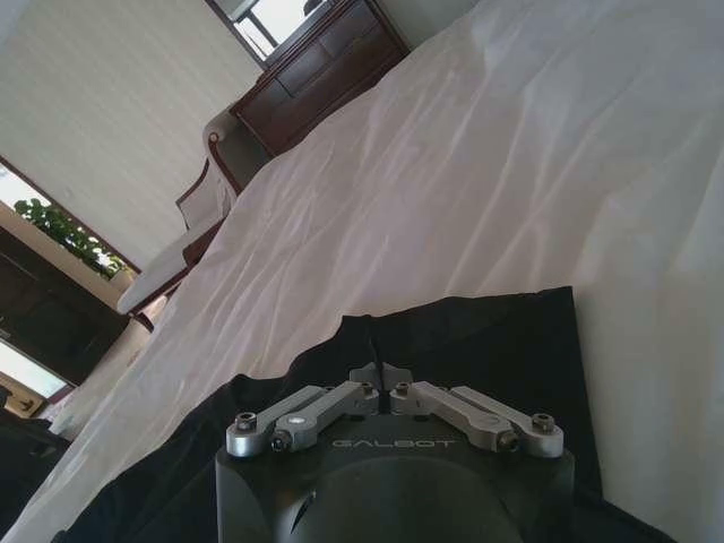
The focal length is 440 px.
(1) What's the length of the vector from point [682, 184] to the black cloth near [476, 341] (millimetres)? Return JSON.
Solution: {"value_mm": 171}
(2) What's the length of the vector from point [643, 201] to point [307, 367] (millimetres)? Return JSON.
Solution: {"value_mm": 302}
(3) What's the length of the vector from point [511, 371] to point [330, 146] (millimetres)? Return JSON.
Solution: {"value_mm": 893}
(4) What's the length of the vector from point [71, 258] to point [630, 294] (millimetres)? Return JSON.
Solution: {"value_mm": 5568}
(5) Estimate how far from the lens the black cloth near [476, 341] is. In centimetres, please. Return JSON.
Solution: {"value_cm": 31.5}
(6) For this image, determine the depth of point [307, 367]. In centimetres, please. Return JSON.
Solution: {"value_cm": 41.3}
